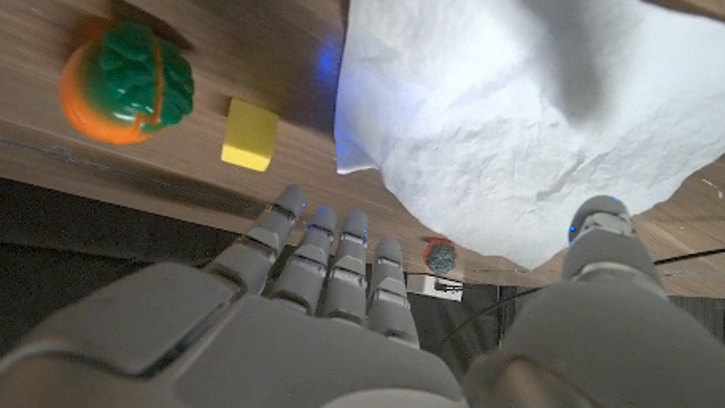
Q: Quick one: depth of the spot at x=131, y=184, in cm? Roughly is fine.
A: I'd estimate 45 cm.
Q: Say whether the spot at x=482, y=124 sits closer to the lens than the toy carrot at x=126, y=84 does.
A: Nope.
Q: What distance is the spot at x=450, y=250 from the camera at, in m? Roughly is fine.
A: Depth: 0.44 m.
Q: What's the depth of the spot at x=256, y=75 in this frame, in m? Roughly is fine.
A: Close to 0.17 m.
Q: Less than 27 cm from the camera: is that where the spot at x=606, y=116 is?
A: Yep.
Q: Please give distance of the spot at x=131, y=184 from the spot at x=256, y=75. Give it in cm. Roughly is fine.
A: Roughly 36 cm.
